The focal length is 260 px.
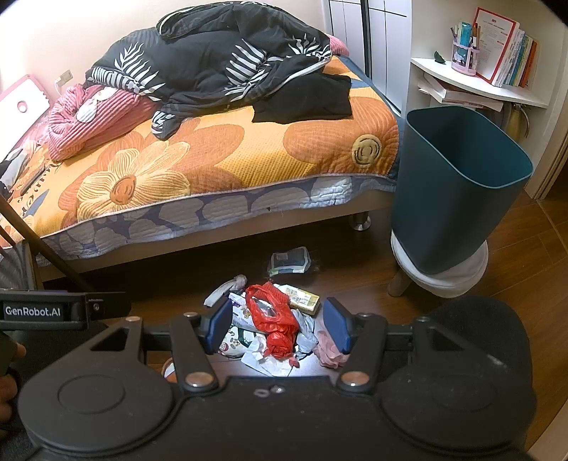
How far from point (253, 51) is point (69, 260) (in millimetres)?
805

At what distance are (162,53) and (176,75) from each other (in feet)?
0.309

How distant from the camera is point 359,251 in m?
0.769

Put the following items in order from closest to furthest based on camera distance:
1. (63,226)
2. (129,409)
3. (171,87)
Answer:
(129,409)
(63,226)
(171,87)

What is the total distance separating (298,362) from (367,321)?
58.6 cm

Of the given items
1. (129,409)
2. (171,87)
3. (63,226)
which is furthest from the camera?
(171,87)

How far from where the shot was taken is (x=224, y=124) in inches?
21.96

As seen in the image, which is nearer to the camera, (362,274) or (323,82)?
(323,82)

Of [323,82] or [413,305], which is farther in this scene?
[413,305]

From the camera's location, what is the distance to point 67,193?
0.535m

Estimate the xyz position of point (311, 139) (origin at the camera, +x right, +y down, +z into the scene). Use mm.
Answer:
(63, -199, 484)

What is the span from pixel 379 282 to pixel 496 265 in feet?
1.408

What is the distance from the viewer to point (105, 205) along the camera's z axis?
50.4cm

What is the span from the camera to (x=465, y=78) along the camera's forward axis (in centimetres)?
54.5

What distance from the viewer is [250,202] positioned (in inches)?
21.44

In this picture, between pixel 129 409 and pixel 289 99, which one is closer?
pixel 129 409

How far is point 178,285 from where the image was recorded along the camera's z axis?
2.615 ft

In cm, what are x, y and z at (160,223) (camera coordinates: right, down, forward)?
(-26.8, -4.1, 55.4)

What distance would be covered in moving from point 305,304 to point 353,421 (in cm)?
62.4

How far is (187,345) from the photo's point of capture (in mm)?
71

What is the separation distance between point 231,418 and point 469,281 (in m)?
0.619

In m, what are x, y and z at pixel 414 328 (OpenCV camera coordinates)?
(0.048, 0.030, 0.080)

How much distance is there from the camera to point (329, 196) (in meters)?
0.541
